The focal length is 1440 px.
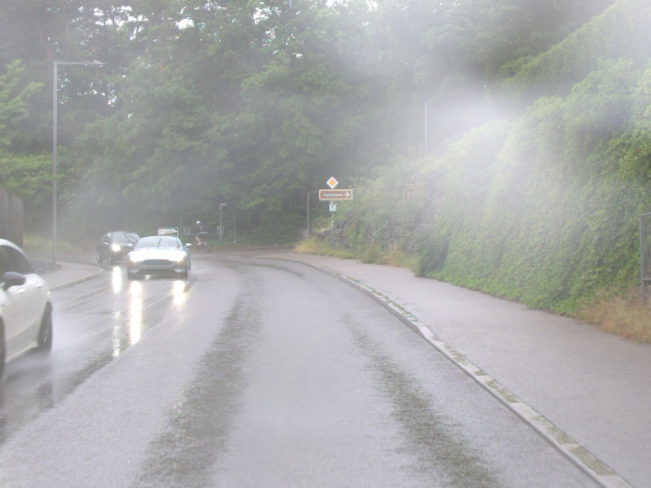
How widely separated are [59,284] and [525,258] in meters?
12.4

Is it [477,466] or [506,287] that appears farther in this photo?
[506,287]

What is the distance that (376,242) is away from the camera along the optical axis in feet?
191

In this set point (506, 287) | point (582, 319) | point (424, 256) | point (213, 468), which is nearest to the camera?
point (213, 468)

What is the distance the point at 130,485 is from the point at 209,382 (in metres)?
5.41

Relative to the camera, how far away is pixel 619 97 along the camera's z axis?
21421 mm

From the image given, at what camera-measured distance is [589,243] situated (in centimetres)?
2202

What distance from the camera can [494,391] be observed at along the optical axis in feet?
43.2

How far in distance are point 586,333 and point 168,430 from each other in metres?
8.74

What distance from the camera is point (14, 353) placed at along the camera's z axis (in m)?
14.1

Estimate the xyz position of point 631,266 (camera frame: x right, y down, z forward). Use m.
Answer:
(4.29, 0.32, 20.11)

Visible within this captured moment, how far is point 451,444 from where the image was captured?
10026 millimetres

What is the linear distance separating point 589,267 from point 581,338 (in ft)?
14.3

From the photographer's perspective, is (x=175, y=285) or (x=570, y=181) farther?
(x=175, y=285)

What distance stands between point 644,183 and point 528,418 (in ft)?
30.9

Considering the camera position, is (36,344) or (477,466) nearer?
(477,466)

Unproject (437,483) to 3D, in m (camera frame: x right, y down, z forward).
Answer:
(0.67, 1.41, 8.50)

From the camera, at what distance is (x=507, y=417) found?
37.3 ft

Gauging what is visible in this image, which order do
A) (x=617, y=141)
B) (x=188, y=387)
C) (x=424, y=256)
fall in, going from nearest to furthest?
(x=188, y=387) → (x=617, y=141) → (x=424, y=256)

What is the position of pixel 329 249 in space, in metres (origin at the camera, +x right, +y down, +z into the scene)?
(0.20, 0.24, 67.27)

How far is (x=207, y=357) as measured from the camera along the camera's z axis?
55.2 ft

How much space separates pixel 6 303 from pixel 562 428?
6160 millimetres

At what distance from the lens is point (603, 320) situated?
19510mm
